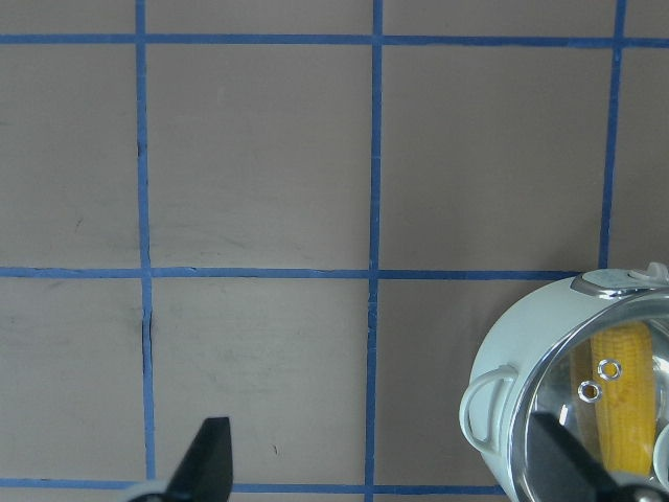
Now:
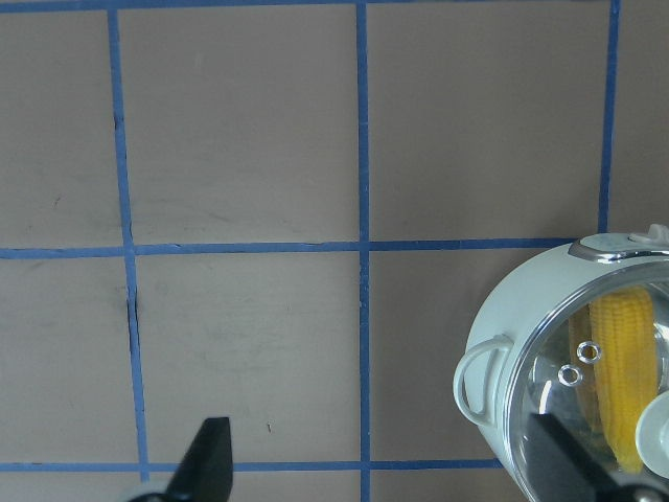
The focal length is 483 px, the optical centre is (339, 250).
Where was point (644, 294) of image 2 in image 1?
[643, 329]
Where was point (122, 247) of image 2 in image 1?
[140, 269]
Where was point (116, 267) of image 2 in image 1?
[133, 288]
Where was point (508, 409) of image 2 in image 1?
[512, 437]
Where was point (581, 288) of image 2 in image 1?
[584, 321]
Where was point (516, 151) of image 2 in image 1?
[522, 187]
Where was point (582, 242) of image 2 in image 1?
[584, 277]
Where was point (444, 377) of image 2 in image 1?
[449, 404]
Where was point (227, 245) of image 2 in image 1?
[241, 269]
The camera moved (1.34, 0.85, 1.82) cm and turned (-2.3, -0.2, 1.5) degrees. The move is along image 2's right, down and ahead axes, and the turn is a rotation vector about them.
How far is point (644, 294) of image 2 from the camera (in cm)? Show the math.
In image 1: (643, 329)
Lens distortion: small
With the camera's turn undone = (643, 329) rotated by (2.3, 0.2, -1.5) degrees = (645, 301)
Parallax in y = 301 - 294 = 7 px, too small to triangulate
Depth by eye ~ 40.7 cm
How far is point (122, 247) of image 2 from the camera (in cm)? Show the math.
In image 1: (140, 269)
Lens distortion: small
With the camera's turn undone = (140, 269) rotated by (2.3, 0.2, -1.5) degrees = (142, 255)
Parallax in x = 142 - 122 = 20 px
Pixels from centre = 142 - 339 = -197 px
Depth = (focal length * move right - pixels from centre * move ahead) / parallax = (483 * 1.34 - (-197) * 1.82) / 20 = (647.22 - (-358.54)) / 20 = 1005.76 / 20 = 50.3 cm
